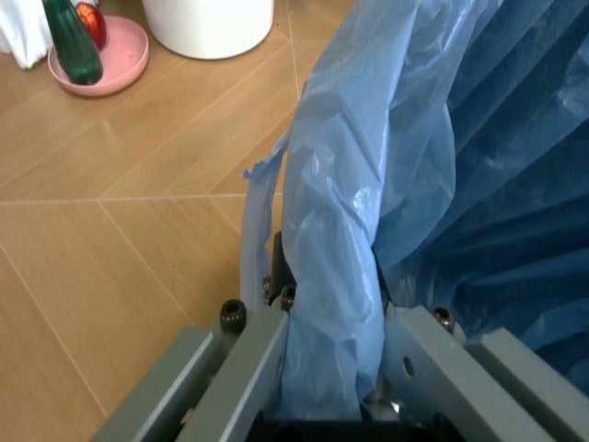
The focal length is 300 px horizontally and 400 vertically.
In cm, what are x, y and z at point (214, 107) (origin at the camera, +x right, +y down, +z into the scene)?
(-16.9, -19.2, 65.3)

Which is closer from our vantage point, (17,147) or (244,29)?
(17,147)

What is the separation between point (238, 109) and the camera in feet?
2.15

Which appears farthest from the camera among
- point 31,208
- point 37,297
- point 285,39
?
point 285,39

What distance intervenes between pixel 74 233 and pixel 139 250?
113 mm

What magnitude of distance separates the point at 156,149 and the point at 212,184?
13.1 cm

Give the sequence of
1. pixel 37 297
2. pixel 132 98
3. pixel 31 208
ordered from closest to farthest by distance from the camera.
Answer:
pixel 37 297, pixel 31 208, pixel 132 98

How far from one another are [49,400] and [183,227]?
248 millimetres

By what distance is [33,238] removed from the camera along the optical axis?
47.7 cm

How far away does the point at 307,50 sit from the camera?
777 mm

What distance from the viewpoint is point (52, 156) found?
55.4 cm

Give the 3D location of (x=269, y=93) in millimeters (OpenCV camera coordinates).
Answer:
(-52, -226, 688)

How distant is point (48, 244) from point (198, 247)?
0.24 meters

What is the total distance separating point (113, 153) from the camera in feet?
1.87

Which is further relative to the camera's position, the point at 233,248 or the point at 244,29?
the point at 244,29

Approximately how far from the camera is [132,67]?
2.134 ft

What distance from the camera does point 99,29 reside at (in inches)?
26.15

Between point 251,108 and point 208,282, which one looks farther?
point 251,108

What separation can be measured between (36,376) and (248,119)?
18.88 inches

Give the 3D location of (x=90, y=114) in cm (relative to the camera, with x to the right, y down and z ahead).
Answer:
(-41.6, -16.9, 60.8)

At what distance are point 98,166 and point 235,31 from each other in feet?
1.22

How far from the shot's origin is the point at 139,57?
2.255ft

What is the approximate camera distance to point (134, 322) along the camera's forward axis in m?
0.44
